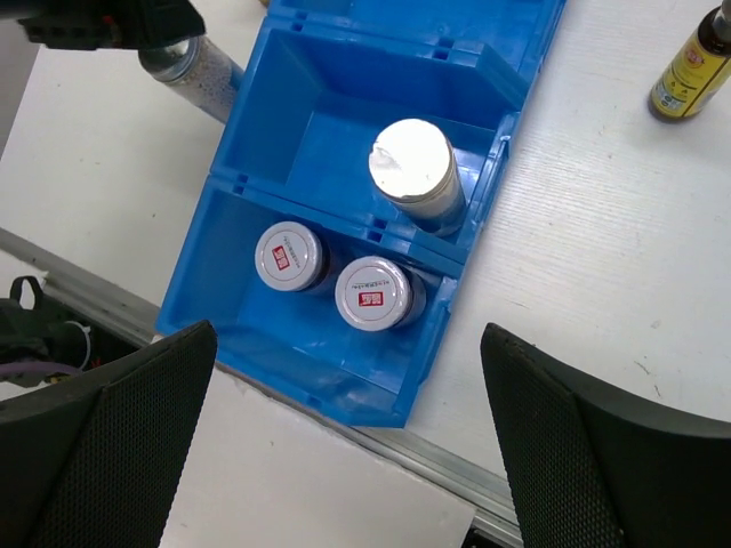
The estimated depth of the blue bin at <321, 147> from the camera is 492 millimetres.
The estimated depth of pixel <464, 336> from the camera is 434 millimetres.
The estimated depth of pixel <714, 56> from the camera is 307 millimetres.
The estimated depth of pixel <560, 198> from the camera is 417 millimetres.
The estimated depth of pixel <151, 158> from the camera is 568 millimetres.
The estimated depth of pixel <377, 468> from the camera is 445 millimetres.
